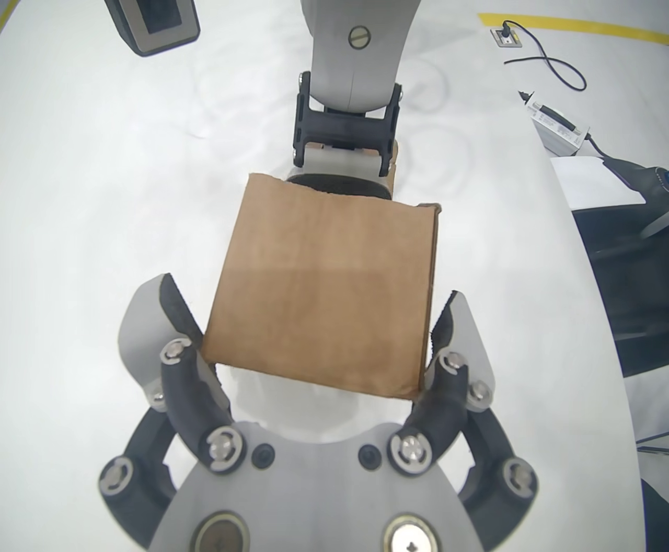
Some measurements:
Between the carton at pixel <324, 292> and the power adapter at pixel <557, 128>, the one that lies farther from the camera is the power adapter.
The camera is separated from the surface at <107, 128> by 209 millimetres.
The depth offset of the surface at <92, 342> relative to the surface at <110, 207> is -26 millimetres.
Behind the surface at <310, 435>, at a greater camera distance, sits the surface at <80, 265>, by 26 millimetres.
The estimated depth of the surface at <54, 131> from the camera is 210 millimetres.
